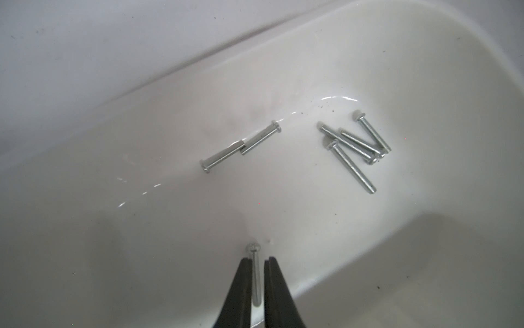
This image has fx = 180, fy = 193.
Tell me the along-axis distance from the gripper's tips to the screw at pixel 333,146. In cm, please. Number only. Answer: 6.1
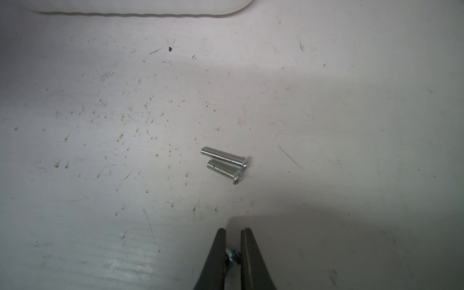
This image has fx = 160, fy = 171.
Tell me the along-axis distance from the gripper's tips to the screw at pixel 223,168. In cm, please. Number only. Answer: 2.5
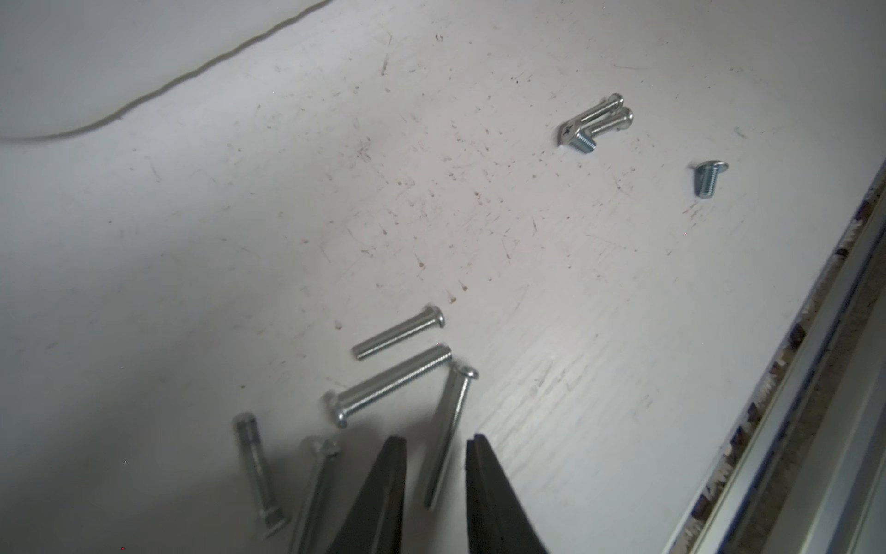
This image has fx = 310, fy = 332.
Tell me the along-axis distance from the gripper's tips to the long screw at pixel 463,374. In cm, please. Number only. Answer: 2.2
